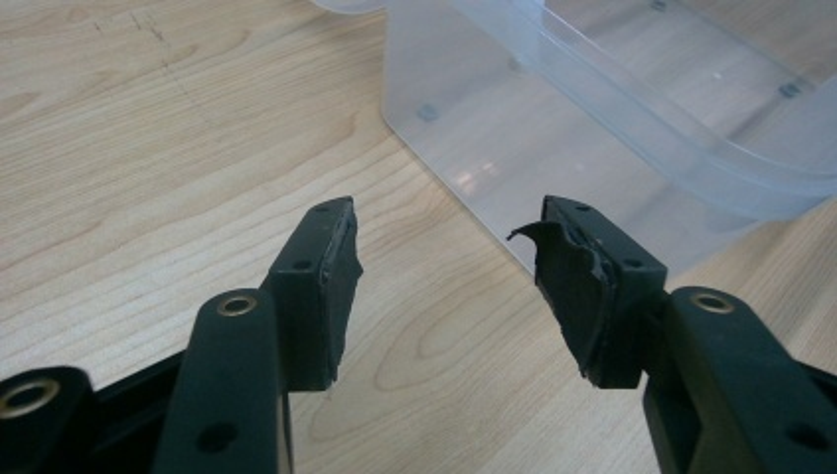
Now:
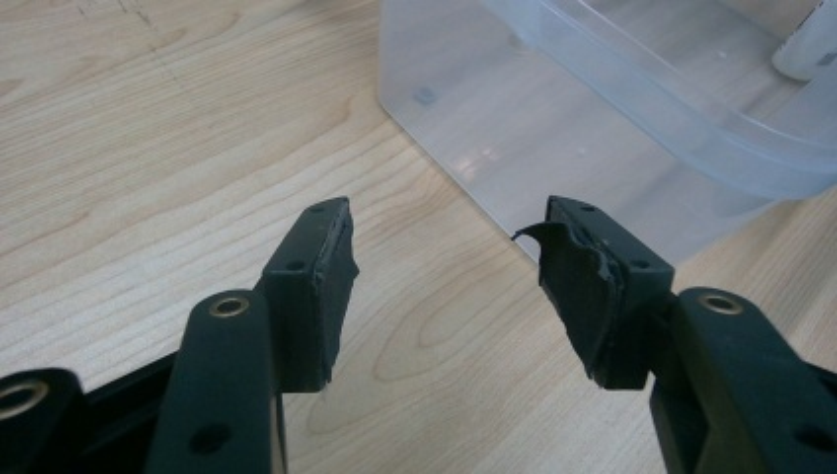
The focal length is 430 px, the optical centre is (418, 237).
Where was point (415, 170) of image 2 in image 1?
[417, 185]
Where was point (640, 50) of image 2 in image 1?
[632, 77]
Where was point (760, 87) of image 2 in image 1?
[752, 110]
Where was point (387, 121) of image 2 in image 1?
[391, 136]
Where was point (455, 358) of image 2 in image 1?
[453, 368]
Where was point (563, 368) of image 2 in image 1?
[560, 380]
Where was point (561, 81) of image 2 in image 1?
[560, 100]
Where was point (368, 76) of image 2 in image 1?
[372, 92]
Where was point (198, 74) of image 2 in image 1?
[208, 88]
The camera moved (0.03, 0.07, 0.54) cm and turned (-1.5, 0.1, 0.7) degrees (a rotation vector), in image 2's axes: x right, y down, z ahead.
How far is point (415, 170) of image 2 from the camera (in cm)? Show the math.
Match in image 1: (417, 185)
Lens distortion: small
Without the rotation = (417, 185) rotated by (1.5, -0.1, -0.7) degrees = (416, 174)
Shift in y = 174 - 170 = 4 px, too small to triangulate
Depth ≈ 21.5 cm
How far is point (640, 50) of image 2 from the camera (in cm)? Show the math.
Match in image 1: (632, 77)
Lens distortion: small
Without the rotation = (632, 77) rotated by (1.5, -0.1, -0.7) degrees = (631, 62)
Shift in y = 62 - 50 = 12 px
Pixels from centre = 62 - 237 = -175 px
Depth = (focal length * move down - pixels from centre * move ahead) / shift = (430 * 0.07 - (-175) * 0.54) / 12 = (30.1 - (-94.5)) / 12 = 124.6 / 12 = 10.4 cm
